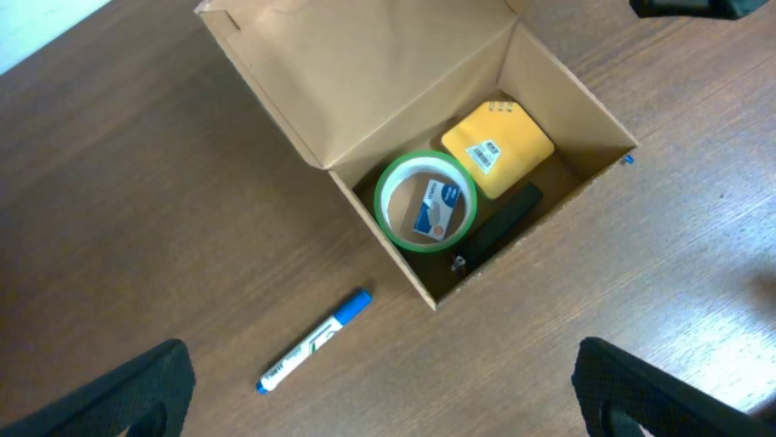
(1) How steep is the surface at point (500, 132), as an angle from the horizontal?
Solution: 2 deg
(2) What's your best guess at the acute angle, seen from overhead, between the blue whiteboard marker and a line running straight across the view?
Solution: 41 deg
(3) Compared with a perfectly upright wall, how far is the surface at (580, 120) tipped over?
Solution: 1 deg
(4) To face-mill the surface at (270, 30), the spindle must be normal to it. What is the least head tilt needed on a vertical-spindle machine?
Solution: 10 deg
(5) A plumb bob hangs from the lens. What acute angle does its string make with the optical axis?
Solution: 11 deg
